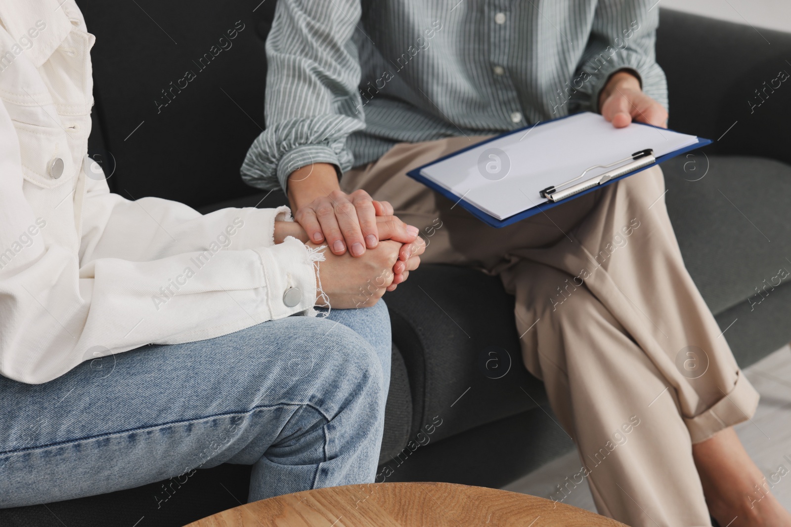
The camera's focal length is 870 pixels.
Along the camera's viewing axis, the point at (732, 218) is 108.6 centimeters out.
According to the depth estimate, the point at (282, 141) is 94.5 centimeters from the camera.
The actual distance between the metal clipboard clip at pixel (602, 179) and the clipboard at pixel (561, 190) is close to 4.5 centimeters.
